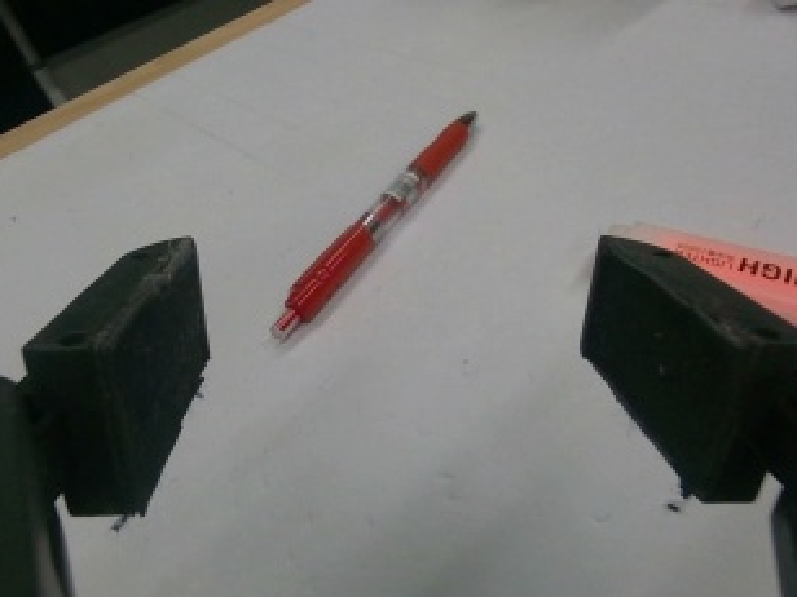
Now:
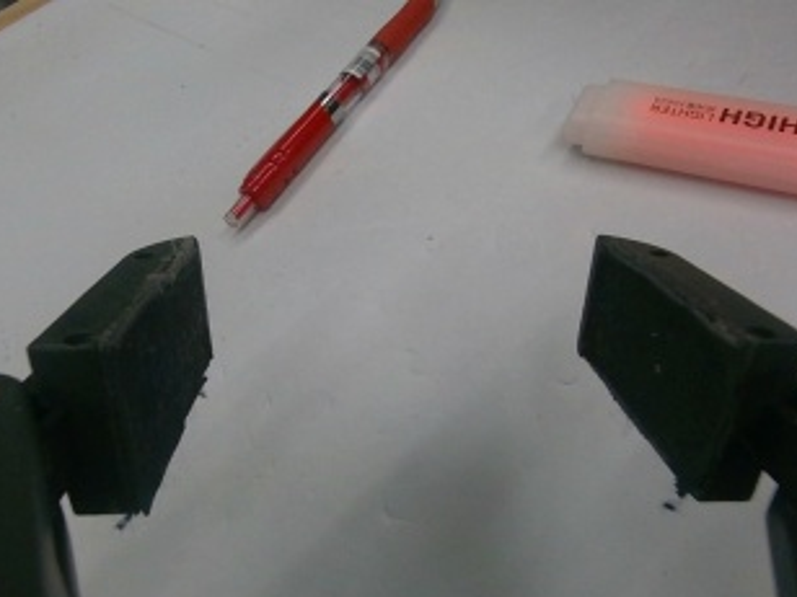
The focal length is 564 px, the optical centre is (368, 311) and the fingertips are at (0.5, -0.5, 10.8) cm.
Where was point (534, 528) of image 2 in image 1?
out of view
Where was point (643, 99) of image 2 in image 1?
[666, 243]
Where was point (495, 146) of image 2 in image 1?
[526, 274]
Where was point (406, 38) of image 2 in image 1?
[442, 164]
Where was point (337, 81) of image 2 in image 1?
[378, 202]
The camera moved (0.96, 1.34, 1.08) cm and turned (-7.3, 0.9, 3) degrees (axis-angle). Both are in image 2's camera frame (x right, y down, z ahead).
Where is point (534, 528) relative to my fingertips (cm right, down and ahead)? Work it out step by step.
In image 1: out of view, so can't triangulate
Depth by eye ≈ 11.7 cm
Right of the camera = (x - centre x) × depth / focal length = (534 - 368) × 11.7 / 564 = 3.4 cm
Down from the camera = (y - centre y) × depth / focal length = (528 - 311) × 11.7 / 564 = 4.5 cm
Offset = (right, down, depth) - fingertips = (3.4, 4.5, 11.7) - (0.5, -0.5, 10.8) = (2.9, 5.0, 0.9) cm
Would the fingertips close on that exact spot? no
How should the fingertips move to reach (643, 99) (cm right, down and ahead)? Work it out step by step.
In image 1: (666, 243)
Lens distortion: small
With the camera's turn undone = (666, 243) rotated by (7.3, -0.9, -3) degrees = (656, 154)
Parallax in y = 154 - 99 = 55 px
Pixels from centre = 154 - 311 = -157 px
Depth = (focal length × move down - pixels from centre × move ahead) / parallax = (564 × 1.34 - (-157) × 1.08) / 55 = (755.76 - (-169.56)) / 55 = 925.32 / 55 = 16.8 cm
Right of the camera = (x - centre x) × depth / focal length = (643 - 368) × 16.8 / 564 = 8.2 cm
Down from the camera = (y - centre y) × depth / focal length = (99 - 311) × 16.8 / 564 = -6.3 cm
Offset = (right, down, depth) - fingertips = (8.2, -6.3, 16.8) - (0.5, -0.5, 10.8) = (7.7, -5.8, 6.0) cm
Would the fingertips close on that exact spot? no
